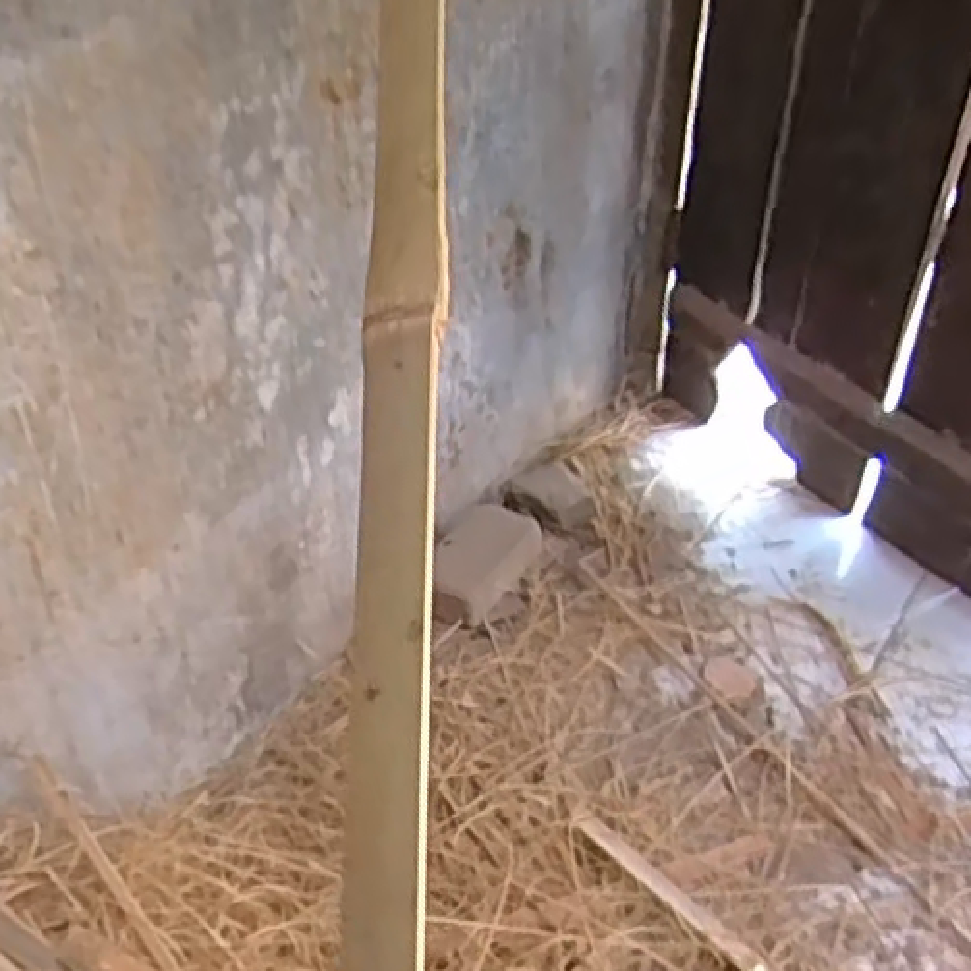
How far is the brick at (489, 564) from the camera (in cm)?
150.5
